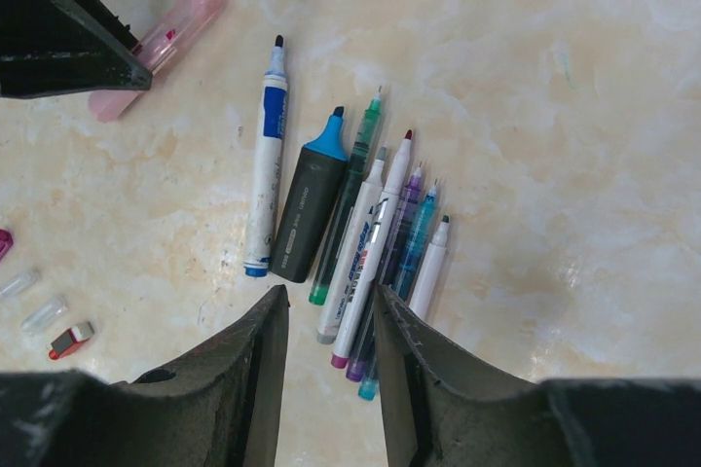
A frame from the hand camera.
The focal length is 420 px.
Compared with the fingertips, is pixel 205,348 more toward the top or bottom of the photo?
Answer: Bottom.
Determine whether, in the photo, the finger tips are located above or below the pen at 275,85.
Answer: Below.
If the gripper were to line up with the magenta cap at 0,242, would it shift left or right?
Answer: Left.
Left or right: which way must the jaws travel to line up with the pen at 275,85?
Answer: Left.
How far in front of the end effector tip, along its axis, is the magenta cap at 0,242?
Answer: 129mm.
